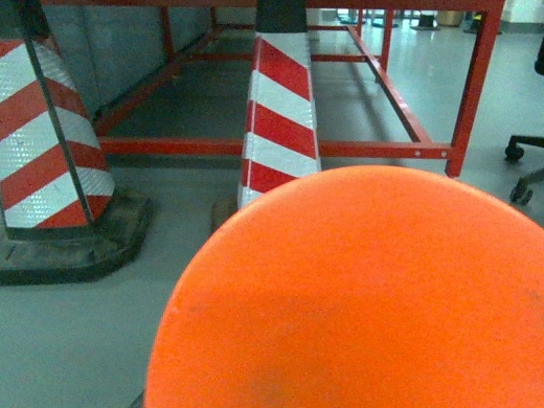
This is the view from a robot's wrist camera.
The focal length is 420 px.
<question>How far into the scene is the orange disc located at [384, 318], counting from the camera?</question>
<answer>66 millimetres</answer>
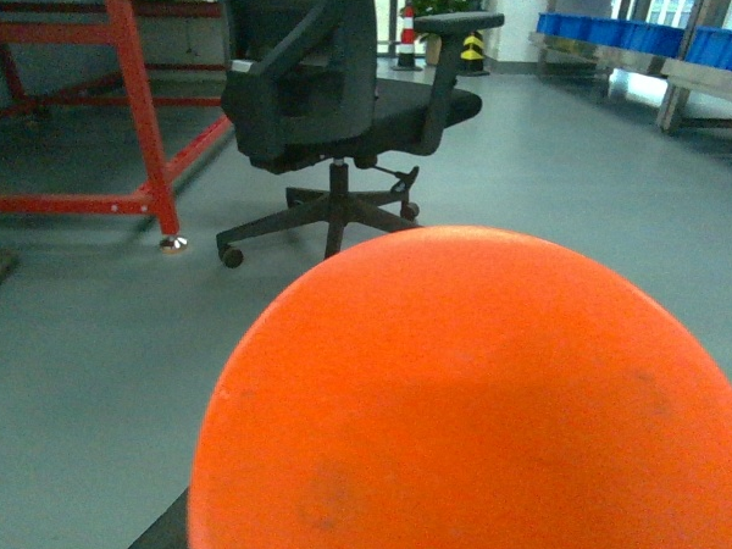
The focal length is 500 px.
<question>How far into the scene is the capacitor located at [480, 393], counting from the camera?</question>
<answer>77 millimetres</answer>
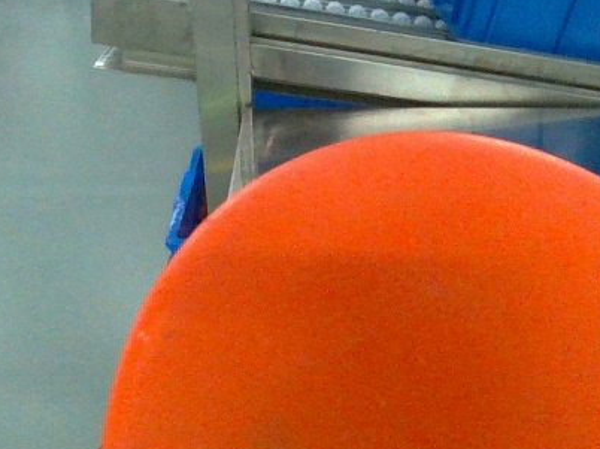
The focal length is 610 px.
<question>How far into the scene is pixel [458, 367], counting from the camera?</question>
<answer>68 millimetres</answer>
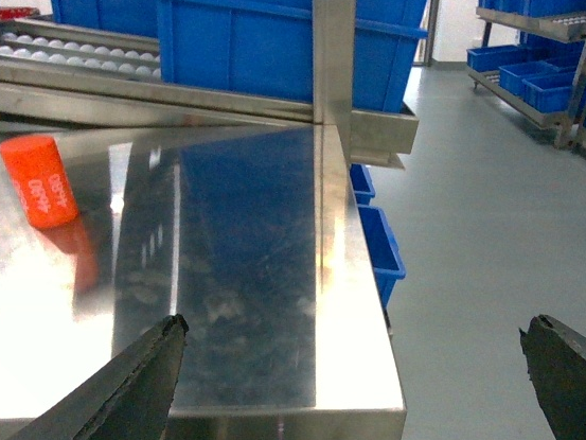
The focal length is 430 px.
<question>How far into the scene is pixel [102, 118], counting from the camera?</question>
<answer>750 millimetres</answer>
